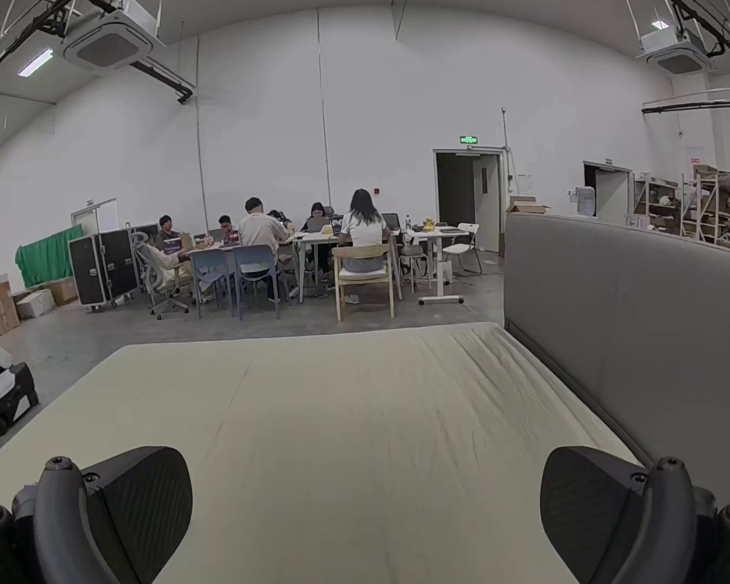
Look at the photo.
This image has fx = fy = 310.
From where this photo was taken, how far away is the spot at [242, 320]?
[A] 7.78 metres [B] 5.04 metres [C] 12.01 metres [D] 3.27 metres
D
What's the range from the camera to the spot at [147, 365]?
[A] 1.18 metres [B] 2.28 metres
A
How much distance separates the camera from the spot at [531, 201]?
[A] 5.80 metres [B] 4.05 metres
A
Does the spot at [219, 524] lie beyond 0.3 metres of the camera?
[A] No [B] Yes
B
